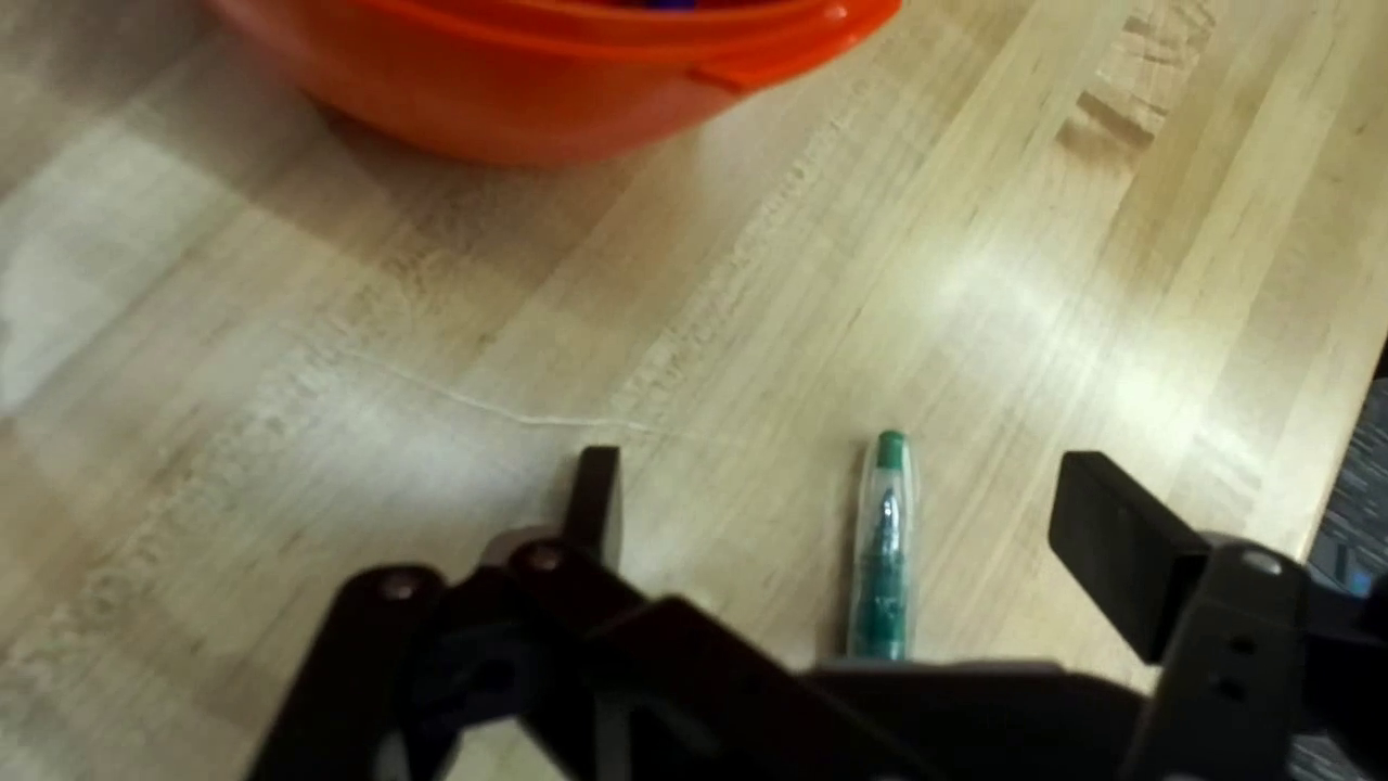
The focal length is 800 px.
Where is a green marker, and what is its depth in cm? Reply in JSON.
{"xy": [883, 548], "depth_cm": 17.8}
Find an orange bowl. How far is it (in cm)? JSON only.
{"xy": [519, 97], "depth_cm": 10.8}
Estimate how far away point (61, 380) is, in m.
0.140
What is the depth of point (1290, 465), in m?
0.228
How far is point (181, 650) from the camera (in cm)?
13.8
